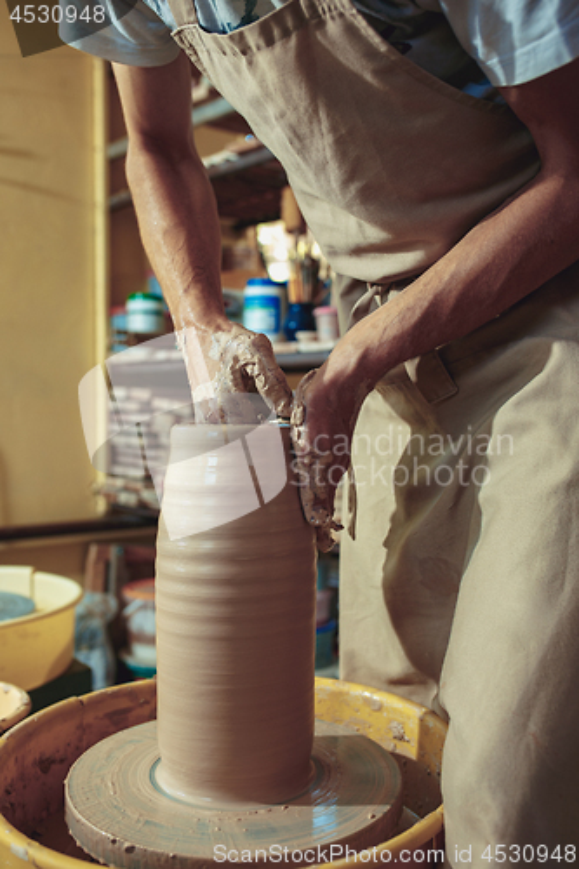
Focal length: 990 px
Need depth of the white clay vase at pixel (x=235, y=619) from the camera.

37.9 inches.

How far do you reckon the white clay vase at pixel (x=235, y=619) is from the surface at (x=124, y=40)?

27.5 inches.

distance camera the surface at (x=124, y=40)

46.5 inches.

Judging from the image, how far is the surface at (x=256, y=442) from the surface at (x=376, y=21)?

16.8 inches.

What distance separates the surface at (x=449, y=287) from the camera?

38.8 inches.

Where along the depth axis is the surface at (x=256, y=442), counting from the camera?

38.7 inches.

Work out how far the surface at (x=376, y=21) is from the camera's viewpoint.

37.9 inches.

